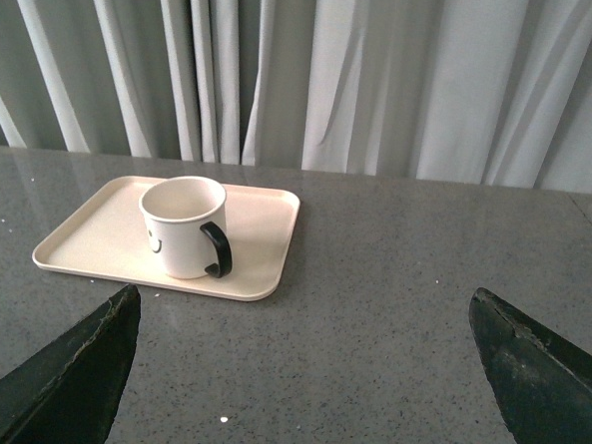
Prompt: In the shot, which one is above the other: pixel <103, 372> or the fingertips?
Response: The fingertips.

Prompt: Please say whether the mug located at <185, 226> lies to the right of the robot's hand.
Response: Nope.

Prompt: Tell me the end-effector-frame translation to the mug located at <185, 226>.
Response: 9.7 centimetres left, 14.7 centimetres down and 26.3 centimetres forward.

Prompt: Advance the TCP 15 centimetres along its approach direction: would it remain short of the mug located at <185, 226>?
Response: Yep.

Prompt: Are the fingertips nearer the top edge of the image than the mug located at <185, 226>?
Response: Nope.

